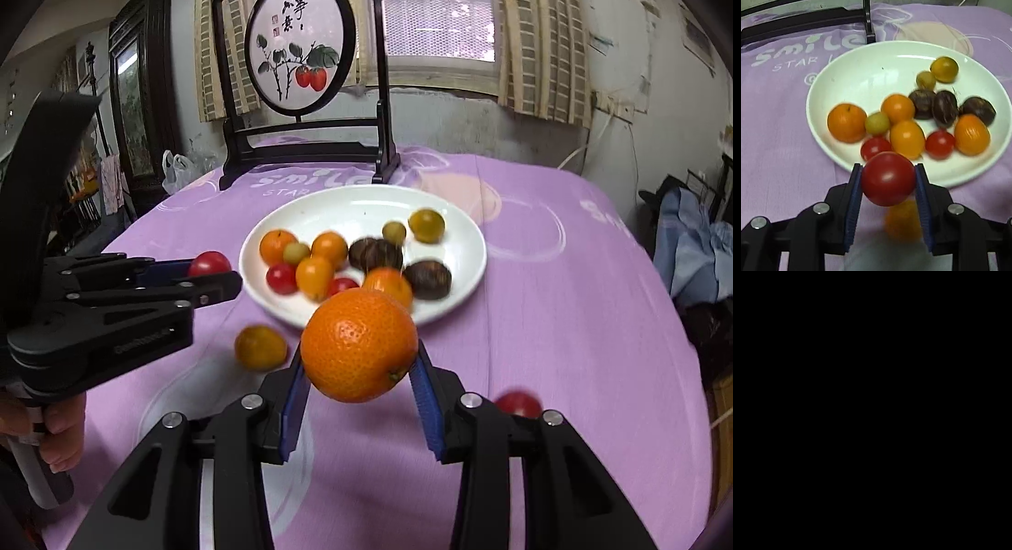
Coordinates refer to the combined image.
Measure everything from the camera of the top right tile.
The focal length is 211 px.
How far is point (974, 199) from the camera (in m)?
0.19
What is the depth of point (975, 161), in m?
0.20
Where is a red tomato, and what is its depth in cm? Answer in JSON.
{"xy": [888, 179], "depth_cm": 10.1}
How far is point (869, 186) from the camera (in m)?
0.10
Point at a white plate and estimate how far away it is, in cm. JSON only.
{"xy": [853, 69], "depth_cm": 31.3}
